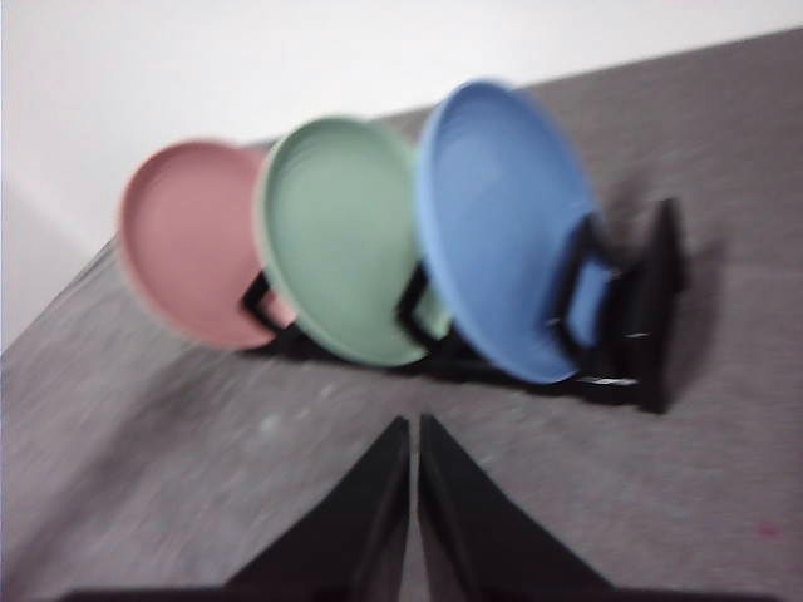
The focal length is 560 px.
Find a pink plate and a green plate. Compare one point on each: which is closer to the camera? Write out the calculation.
Pink plate: pixel (185, 238), depth: about 52.5 cm
Green plate: pixel (333, 203), depth: about 43.8 cm
Compare the depths: 43.8 < 52.5
Closer: green plate
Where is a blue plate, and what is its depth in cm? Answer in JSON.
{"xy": [503, 195], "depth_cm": 39.0}
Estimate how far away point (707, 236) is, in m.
0.44
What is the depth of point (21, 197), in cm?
146.1
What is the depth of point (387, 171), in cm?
47.6
